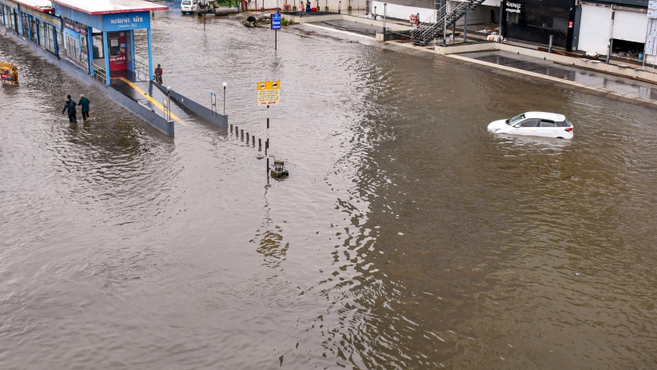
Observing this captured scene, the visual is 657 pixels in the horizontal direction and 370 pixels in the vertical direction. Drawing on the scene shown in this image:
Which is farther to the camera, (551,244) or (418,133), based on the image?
(418,133)

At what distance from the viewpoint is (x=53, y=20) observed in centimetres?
4742

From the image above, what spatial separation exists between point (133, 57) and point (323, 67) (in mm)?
12697

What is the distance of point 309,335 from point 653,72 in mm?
34415

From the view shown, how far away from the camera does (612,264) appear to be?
827 inches

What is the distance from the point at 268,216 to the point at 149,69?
19.9 meters

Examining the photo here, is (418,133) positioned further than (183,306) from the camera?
Yes

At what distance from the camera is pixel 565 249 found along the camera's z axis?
21825 mm

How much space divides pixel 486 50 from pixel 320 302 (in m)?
39.5

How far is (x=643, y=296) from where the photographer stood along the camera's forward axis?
19355 millimetres

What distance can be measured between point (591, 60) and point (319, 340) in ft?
121

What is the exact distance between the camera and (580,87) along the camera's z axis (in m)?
42.1

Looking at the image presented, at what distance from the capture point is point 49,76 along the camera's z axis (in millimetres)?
44284

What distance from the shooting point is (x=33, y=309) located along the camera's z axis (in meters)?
17.7

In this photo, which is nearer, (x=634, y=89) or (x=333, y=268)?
(x=333, y=268)

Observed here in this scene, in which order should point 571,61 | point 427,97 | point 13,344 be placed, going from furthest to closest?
point 571,61
point 427,97
point 13,344

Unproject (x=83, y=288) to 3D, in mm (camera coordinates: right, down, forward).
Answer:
(-6471, 2725, 18719)

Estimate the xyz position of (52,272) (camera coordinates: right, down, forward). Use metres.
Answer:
(-7.59, 2.42, 19.43)

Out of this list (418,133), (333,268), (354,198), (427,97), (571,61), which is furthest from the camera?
(571,61)

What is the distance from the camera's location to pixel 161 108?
35.3 m

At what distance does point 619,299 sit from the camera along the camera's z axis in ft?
62.8

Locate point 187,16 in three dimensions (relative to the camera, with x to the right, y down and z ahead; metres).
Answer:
(-14.90, -17.81, 74.97)

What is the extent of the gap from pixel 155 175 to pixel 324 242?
8.36m
